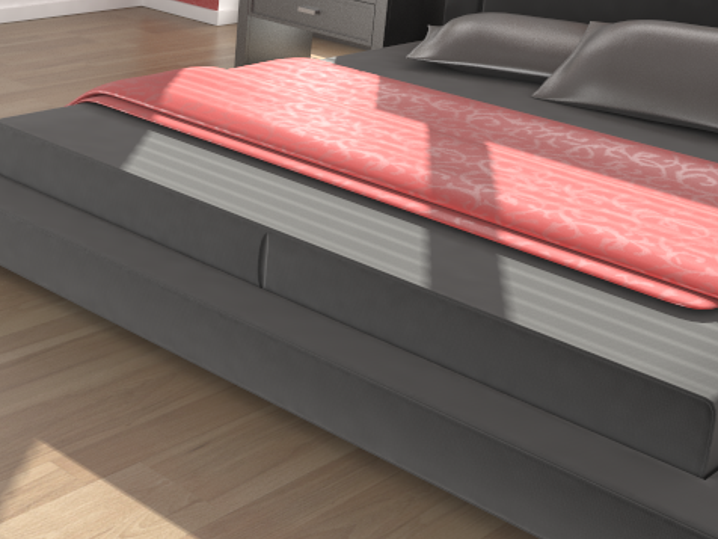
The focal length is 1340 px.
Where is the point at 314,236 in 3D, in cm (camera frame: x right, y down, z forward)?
(-9, -6, 261)

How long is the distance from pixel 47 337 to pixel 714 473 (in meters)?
1.34

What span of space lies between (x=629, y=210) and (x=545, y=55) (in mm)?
1279

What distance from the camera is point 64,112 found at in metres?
3.25

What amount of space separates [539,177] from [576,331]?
0.70 metres

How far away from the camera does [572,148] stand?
3.26 meters

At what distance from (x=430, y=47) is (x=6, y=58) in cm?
181

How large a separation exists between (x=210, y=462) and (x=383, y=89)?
1530mm

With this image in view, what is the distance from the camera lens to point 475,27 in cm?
407

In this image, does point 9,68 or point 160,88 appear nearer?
point 160,88

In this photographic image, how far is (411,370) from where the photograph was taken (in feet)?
7.83

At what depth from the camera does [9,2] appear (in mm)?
5554

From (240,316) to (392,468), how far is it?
39cm

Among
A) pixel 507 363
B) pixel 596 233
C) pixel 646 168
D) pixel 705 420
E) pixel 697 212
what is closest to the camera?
pixel 705 420

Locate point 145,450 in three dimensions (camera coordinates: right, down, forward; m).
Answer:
(-0.38, 0.32, 2.40)

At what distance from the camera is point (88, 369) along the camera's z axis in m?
2.66

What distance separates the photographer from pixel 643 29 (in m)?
3.80

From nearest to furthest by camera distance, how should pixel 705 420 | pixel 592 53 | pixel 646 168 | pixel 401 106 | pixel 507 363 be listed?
pixel 705 420
pixel 507 363
pixel 646 168
pixel 401 106
pixel 592 53

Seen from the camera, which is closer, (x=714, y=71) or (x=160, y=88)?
(x=160, y=88)

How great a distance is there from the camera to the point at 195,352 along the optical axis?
2607mm

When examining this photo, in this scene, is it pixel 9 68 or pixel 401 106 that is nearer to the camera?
pixel 401 106

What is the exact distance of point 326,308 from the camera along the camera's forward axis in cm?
257

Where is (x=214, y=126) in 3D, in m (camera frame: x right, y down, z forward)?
(-0.34, -0.34, 3.14)
